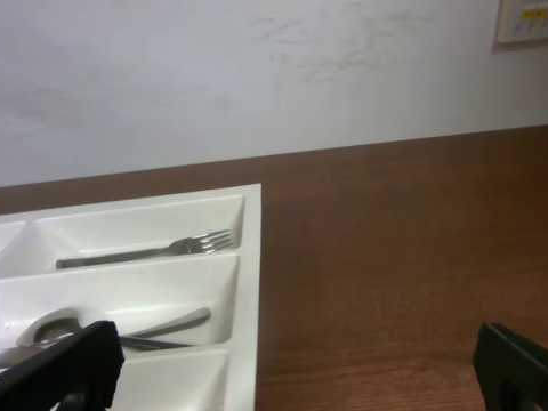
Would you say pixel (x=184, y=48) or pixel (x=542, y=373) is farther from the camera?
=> pixel (x=184, y=48)
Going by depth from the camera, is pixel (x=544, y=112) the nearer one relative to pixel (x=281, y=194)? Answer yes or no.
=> no
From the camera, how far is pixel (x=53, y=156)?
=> 632 mm
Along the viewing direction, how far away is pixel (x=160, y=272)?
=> 339 mm
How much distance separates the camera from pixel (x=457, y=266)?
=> 347 mm
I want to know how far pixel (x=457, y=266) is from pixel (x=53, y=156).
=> 629 mm
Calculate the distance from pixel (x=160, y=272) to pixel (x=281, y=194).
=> 223 mm
